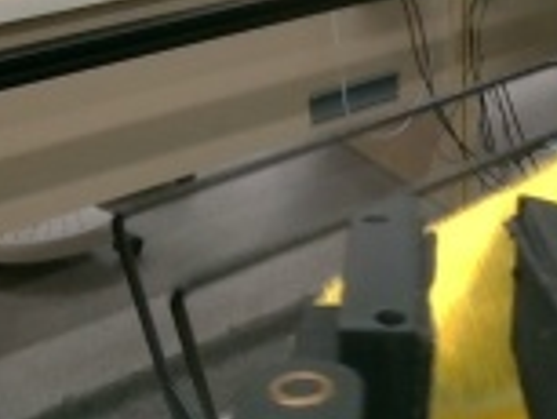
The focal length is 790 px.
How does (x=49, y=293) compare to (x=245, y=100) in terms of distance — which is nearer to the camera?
(x=245, y=100)

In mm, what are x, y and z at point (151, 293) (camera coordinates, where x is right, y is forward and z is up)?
(-267, 1758, -181)

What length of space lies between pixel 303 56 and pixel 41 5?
0.492m

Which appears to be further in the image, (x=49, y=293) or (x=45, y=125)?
(x=49, y=293)

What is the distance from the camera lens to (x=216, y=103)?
1.500 m

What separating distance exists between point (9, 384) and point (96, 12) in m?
0.740

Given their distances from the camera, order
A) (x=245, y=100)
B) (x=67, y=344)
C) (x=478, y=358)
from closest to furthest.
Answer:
(x=478, y=358) → (x=245, y=100) → (x=67, y=344)

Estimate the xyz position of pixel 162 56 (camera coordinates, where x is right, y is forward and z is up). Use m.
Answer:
(-0.196, 1.416, 0.265)

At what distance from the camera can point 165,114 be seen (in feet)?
4.821

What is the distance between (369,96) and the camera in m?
1.634

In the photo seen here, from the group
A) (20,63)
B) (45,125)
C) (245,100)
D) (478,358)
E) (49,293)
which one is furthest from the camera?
(49,293)

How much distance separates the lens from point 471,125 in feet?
5.669

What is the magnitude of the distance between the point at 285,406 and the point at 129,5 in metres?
1.321

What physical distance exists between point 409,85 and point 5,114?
2.599ft

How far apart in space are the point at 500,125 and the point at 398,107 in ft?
0.814

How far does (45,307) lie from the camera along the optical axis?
5.857 ft

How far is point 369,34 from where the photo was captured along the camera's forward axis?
1.571 m

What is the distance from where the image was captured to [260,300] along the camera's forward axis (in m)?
1.711

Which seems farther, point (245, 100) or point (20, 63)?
point (245, 100)

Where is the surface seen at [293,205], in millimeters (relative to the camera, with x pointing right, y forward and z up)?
(43, 1997, 9)

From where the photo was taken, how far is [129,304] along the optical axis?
175.9 cm

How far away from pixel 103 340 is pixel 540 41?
114.4 cm

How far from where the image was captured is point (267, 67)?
1509mm
